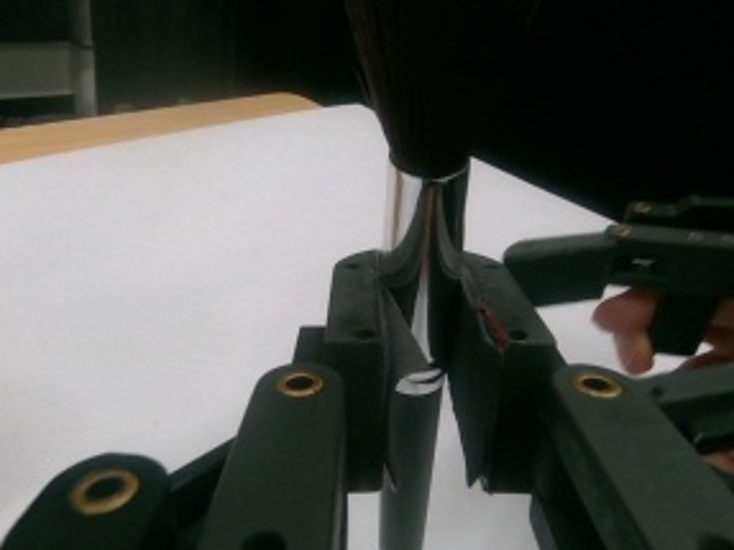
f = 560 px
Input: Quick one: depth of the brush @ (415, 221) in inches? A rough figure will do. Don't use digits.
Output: three inches
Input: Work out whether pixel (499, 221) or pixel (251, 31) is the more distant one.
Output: pixel (251, 31)
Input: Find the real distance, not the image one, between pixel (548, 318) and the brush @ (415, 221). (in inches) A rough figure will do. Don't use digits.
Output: twelve inches
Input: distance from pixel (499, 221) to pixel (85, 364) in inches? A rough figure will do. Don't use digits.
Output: thirteen inches
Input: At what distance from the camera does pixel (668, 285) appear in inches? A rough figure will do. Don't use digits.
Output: eight inches
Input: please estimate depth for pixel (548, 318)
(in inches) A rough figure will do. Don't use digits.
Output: fourteen inches
